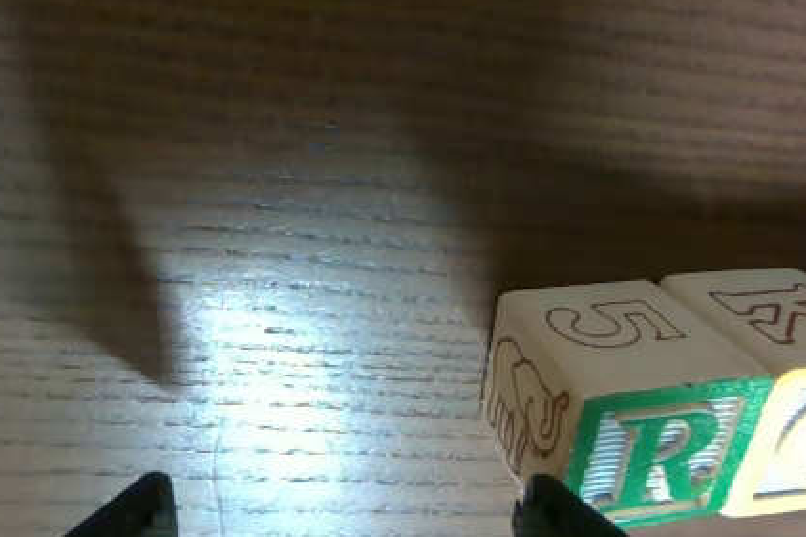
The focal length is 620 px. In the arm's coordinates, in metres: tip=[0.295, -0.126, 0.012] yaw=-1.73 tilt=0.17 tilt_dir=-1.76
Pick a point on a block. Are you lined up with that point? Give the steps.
Block: at (627, 394)
Going straight down, the gripper lands at: (319, 414)
Gap right in the picture ≈ 0.038 m
Gap up in the picture ≈ 0.023 m
Picture right, in the arm's axes = (cos(yaw), sin(yaw)) = (cos(-1.73), sin(-1.73)) = (-0.159, -0.987)
Picture up, in the arm's axes = (-sin(yaw), cos(yaw)) = (0.987, -0.159)
Move = gap right × picture right + gap up × picture up = 0.038 × (-0.159, -0.987) + 0.023 × (0.987, -0.159) = (0.017, -0.041) m
Target = tip + move = (0.295, -0.126) + (0.017, -0.041) = (0.312, -0.167) m
Length of the move = √(0.017² + (-0.041)²) = 0.044 m
Lined up (within 0.02 m)? 0.044 ≥ 0.02, so no
